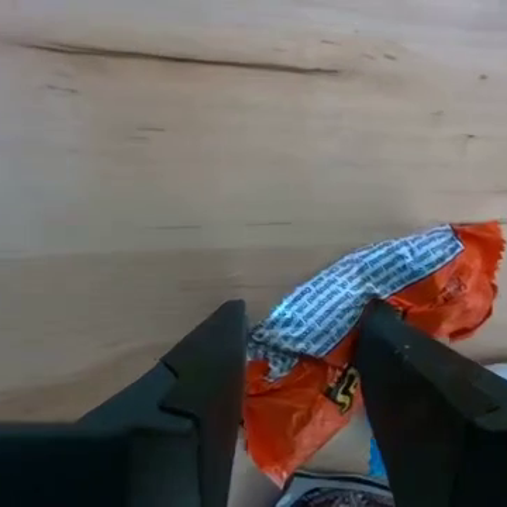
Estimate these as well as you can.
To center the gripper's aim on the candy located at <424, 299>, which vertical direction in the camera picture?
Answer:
up
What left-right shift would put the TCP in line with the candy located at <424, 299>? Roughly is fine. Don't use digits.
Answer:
right: twenty-three millimetres
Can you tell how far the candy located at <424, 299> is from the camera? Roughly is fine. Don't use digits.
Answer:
ninety-nine millimetres
